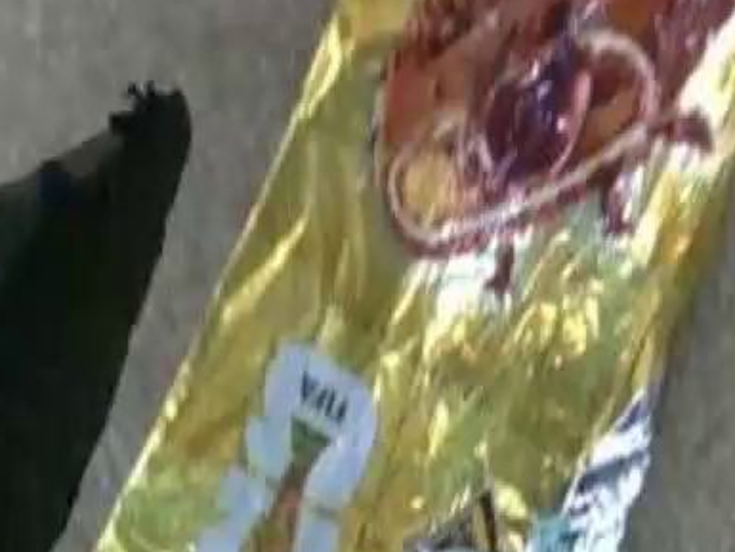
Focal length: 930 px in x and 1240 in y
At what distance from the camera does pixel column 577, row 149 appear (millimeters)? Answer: ~144 mm
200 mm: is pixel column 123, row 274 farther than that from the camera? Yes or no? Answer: no
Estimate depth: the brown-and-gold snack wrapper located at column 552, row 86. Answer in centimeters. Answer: ~14.5 cm
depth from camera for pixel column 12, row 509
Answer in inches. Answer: ~3.6 in
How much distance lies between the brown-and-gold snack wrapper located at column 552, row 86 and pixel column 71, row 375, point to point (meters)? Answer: ~0.079 m
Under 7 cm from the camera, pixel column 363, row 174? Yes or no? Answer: no
